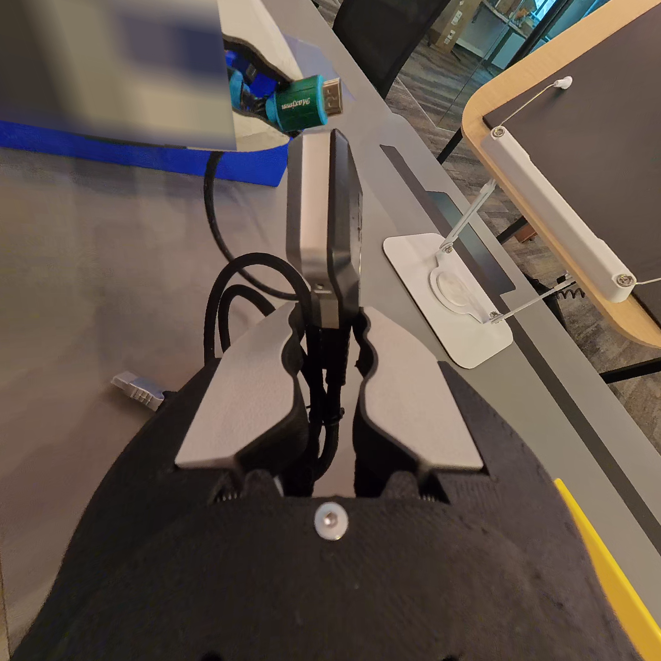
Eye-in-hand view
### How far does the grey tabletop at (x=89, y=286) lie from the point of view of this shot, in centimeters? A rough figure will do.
The camera is 23 cm from the grey tabletop at (x=89, y=286).

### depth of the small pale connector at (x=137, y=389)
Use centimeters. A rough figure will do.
Somewhere near 20 cm.

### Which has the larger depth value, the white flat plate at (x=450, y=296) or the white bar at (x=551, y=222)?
The white flat plate is deeper.

